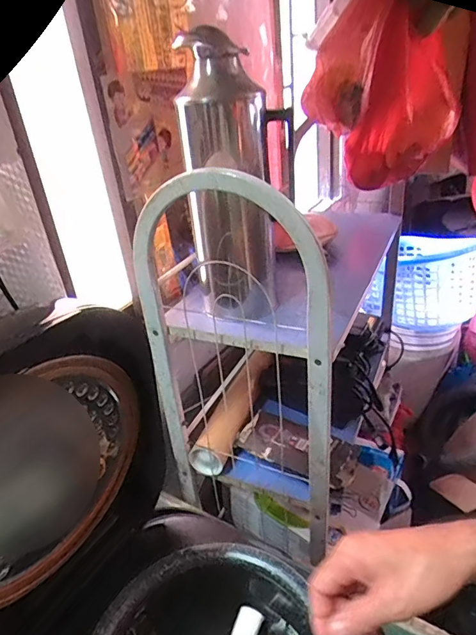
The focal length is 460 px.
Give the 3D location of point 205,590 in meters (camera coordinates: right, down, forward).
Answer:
(-0.039, 0.328, 0.554)

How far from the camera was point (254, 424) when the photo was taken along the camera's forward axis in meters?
0.930

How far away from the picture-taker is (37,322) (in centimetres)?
37.5

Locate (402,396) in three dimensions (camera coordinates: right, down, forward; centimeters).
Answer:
(50.1, 24.1, 140.7)

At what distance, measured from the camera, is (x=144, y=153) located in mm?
808

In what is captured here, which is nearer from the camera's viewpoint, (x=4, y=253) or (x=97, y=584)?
(x=97, y=584)

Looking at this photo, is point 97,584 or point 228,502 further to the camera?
point 228,502

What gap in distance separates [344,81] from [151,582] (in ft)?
2.393

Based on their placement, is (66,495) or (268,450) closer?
(66,495)

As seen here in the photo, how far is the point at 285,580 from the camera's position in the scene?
0.473 m

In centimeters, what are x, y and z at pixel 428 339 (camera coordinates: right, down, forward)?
(56.2, 6.5, 136.3)

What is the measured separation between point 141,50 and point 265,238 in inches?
14.88

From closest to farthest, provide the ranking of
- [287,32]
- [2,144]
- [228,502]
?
[2,144], [228,502], [287,32]

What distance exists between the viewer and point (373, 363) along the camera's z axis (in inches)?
46.19

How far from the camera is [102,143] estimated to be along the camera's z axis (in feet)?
2.428

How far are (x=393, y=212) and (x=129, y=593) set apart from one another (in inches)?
38.88

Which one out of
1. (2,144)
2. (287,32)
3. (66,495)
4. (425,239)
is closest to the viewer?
(66,495)

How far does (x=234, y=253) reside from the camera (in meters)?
0.715

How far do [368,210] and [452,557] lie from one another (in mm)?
968

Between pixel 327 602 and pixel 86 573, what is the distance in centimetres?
28.0

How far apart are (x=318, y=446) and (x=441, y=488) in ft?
2.614

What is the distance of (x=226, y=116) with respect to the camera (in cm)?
62.3

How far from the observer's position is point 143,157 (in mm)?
808
